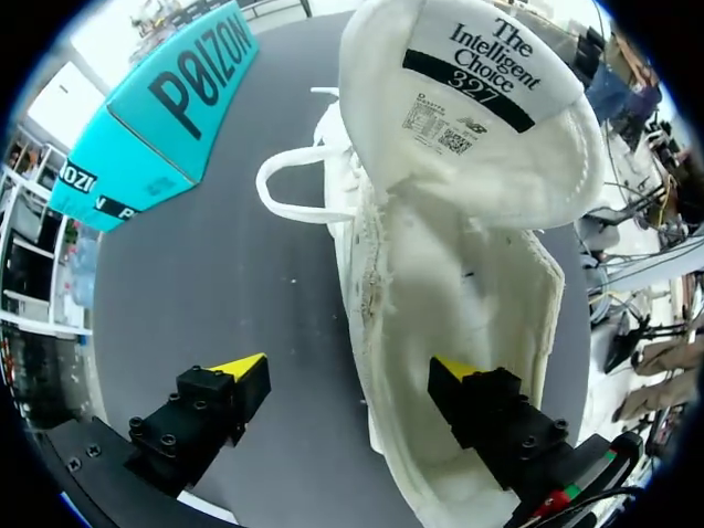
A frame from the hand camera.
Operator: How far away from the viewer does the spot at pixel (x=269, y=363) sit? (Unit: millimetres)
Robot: approx. 162 mm
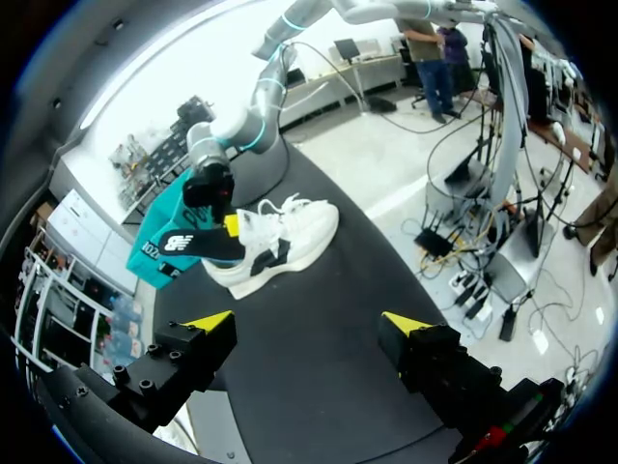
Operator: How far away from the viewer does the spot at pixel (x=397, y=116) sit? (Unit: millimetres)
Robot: approx. 2165 mm
